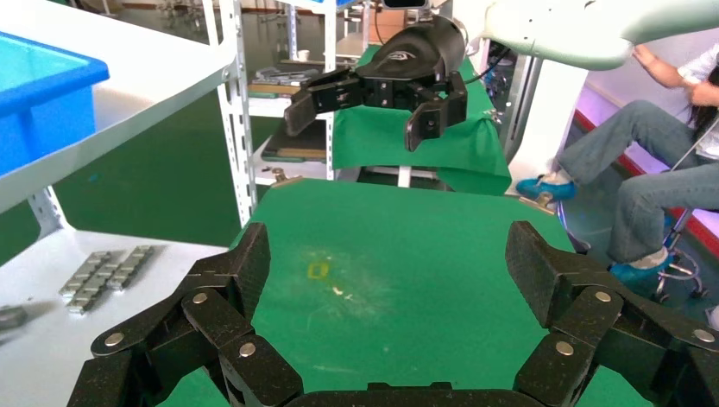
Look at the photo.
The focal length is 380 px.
What's the depth to the surface at [207, 171] in meters? Number only.
=> 2.49
Is the gap between the camera and the surface at [127, 191] smaller than 1.5 m? (yes/no)
=> No.
I'm checking: the surface at [338, 234] further than 0.3 m from the camera? (yes/no)
=> Yes.
Which is the more distant of the surface at [209, 217] and the surface at [215, 169]?
=> surface at [215, 169]
What's the depth to the surface at [3, 266] in meters? Number only.
=> 0.73
how far is the surface at [209, 217] from the surface at [127, 191] in real life
Measure in meters. Number only.
=> 0.61
